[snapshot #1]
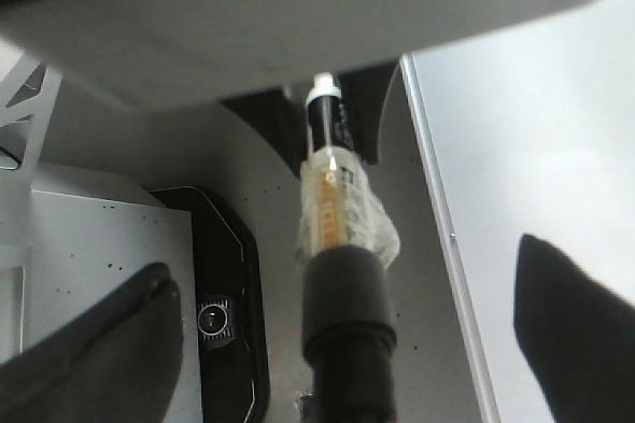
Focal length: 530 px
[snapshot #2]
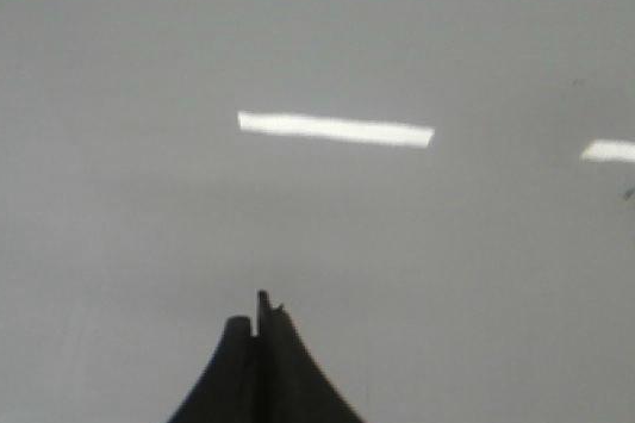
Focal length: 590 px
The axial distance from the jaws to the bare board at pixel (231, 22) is 12.9 inches.
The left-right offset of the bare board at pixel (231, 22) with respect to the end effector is 0.7 inches left.
